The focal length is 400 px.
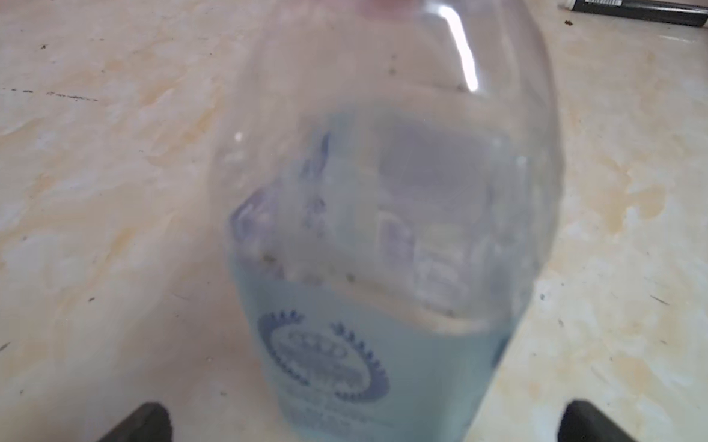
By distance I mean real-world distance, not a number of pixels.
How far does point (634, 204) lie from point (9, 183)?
0.338 m

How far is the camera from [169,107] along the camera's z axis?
27.5 centimetres

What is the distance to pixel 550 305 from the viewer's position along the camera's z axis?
0.554 feet

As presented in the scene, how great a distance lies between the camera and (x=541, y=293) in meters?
0.173

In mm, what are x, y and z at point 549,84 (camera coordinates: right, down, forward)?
(137, -90, 276)

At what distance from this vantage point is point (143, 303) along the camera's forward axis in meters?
0.178

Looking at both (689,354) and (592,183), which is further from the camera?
(592,183)

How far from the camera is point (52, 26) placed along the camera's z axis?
0.364m

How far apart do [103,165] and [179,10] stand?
0.216 metres

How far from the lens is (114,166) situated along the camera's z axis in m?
0.237

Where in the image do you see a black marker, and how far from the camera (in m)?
(653,8), 0.332 m

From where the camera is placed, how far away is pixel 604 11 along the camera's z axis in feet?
1.133

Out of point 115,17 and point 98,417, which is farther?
point 115,17

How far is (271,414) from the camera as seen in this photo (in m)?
0.147

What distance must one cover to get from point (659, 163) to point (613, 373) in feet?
0.438

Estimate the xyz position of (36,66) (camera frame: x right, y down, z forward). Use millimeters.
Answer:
(-249, -115, 317)

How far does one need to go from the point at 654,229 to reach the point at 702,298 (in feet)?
0.118
